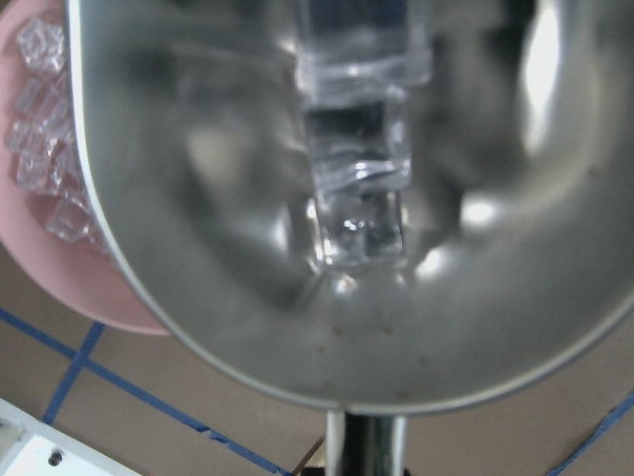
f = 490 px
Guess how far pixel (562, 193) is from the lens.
14.5 cm
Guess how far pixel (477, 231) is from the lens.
14.3 cm
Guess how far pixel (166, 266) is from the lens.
11.5 cm
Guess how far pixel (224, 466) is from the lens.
44.1 cm
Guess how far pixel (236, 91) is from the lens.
14.8 cm
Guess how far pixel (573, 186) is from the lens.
14.5 cm
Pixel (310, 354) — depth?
10.9 cm
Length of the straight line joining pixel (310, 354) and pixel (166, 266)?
4.0 cm
